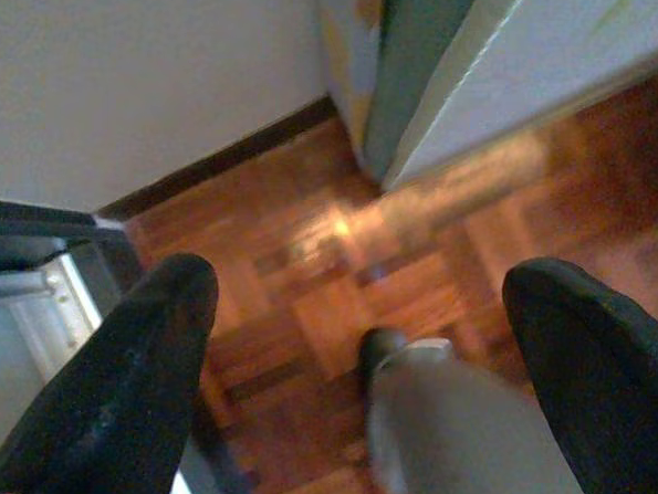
Q: distance between the dark baseboard at (228, 153) and the spot at pixel (650, 284)? (Unit: meters)
0.613 meters
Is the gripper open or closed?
It is open.
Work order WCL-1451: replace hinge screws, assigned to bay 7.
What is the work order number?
WCL-1451
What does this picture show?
It shows a blurry view down past two dark gripper fingers to a reddish-brown wooden floor, with pale upright surfaces at the top and a pale, rounded shape at the bottom.
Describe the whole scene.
Two black gripper fingers reach in from the lower left and right over a shiny wooden floor laid in a parquet pattern. A pale wall with a dark strip along its base is at the upper left, and a pale panel with a greenish edge stands at the upper right. A dark frame with metallic parts is on the left, and a blurry pale shape with a dark tip extends up from the bottom.
